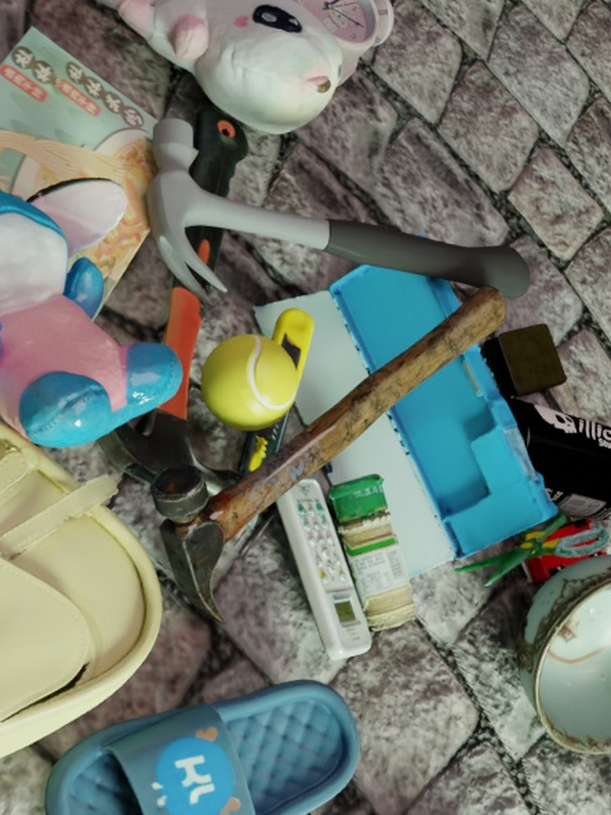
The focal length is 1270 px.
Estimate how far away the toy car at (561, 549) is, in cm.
106.5
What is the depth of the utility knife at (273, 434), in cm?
91.4
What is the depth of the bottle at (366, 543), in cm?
91.6
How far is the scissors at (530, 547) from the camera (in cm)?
99.0
